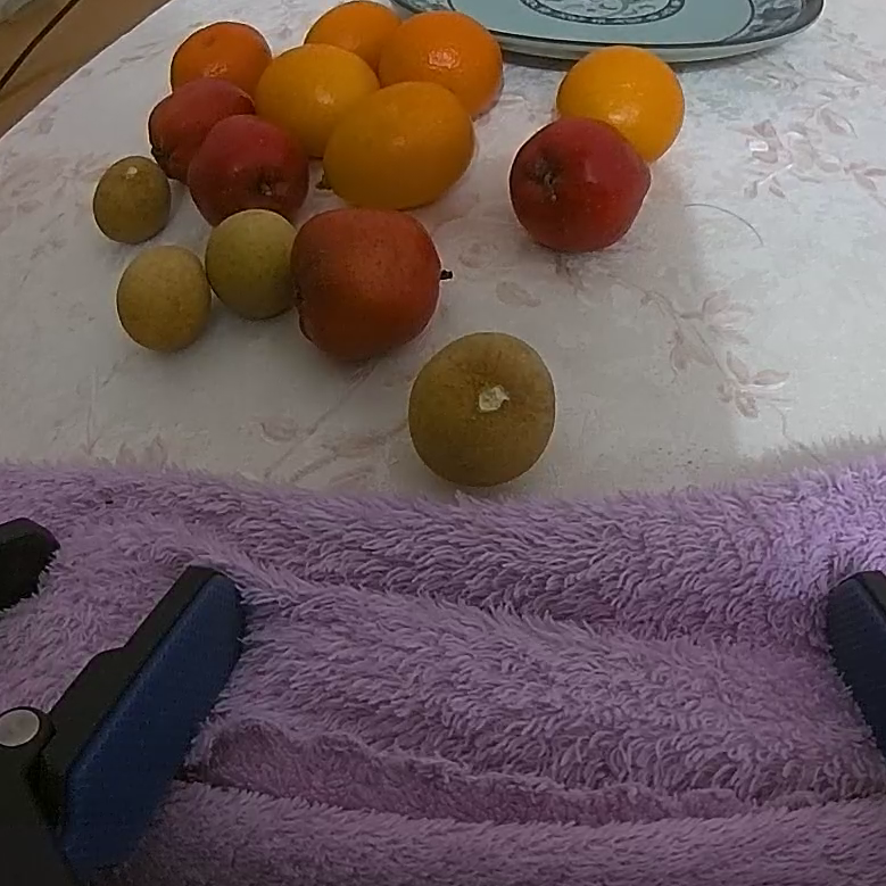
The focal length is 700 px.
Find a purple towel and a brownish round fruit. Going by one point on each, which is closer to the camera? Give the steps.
Purple towel: pixel (514, 752), depth ≈ 8.5 cm
Brownish round fruit: pixel (482, 398), depth ≈ 11.5 cm
Depths: 8.5 < 11.5
Answer: purple towel
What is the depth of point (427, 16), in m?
0.184
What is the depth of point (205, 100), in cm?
17.2
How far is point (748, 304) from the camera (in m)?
0.157
